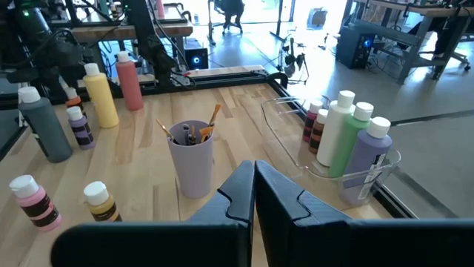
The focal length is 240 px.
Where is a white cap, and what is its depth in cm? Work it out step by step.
Location: (24, 185)
Edges: (17, 177), (31, 196)
Span in the image = sqrt((31 - 17)^2 + (196 - 177)^2) = 24 px
Actual span: about 3.3 cm
Depth = focal length * actual span / span in the image = 240 * 3.3 / 24 = 33.0 cm
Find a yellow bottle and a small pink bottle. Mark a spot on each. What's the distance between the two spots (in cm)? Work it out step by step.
Yellow bottle: at (96, 81), depth: about 55.8 cm
Small pink bottle: at (126, 65), depth: about 63.5 cm
Difference in the image plane: about 6.9 cm
Depth difference = 63.5 - 55.8 = 7.7 cm
Straight-line distance = sqrt(difference in the image plane^2 + depth difference^2) = sqrt(6.9^2 + 7.7^2) = 10.3 cm
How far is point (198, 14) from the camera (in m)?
4.268
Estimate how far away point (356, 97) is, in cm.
256.5
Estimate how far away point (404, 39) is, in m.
2.753
